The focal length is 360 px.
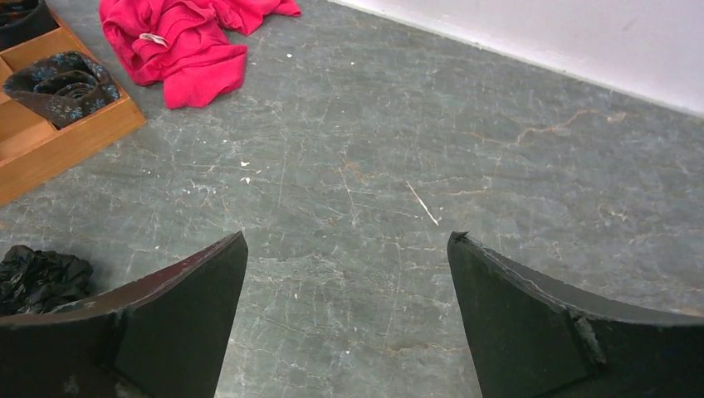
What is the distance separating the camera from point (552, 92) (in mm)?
547

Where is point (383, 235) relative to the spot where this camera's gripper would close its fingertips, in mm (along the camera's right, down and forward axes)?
(41, 26, 277)

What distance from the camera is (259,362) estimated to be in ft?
1.18

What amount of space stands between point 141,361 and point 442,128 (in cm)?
48.1

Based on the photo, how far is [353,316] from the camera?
1.258ft

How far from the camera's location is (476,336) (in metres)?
0.12

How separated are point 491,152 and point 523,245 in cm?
13.4

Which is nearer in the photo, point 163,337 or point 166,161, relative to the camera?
point 163,337

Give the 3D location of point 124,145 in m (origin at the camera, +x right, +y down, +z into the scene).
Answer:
(-0.294, -0.071, 0.465)

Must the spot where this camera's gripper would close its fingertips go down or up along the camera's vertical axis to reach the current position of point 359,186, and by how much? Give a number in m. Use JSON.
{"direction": "up", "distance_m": 0.035}

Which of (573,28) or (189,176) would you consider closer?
(189,176)

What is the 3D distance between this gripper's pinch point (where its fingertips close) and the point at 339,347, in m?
0.26

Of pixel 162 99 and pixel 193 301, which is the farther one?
pixel 162 99

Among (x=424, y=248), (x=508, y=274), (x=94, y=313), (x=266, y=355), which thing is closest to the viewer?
(x=94, y=313)

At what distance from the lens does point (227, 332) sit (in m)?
0.13

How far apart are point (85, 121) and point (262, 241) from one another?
0.26m

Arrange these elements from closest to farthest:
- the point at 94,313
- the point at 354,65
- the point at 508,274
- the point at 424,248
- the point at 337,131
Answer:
1. the point at 94,313
2. the point at 508,274
3. the point at 424,248
4. the point at 337,131
5. the point at 354,65

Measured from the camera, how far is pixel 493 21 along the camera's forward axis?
0.57 metres

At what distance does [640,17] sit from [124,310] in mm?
669

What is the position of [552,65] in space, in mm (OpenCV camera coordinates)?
(325, -216, 572)

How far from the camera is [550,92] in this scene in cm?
54.7

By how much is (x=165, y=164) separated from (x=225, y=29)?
255 mm

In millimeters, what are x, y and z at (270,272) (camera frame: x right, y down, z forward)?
(-89, 81, 400)

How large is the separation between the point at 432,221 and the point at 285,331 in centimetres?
21.2

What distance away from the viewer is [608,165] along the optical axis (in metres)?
0.49

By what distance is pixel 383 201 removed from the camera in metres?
0.45

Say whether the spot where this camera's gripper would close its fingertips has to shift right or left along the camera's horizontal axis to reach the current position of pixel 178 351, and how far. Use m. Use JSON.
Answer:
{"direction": "left", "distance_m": 0.042}
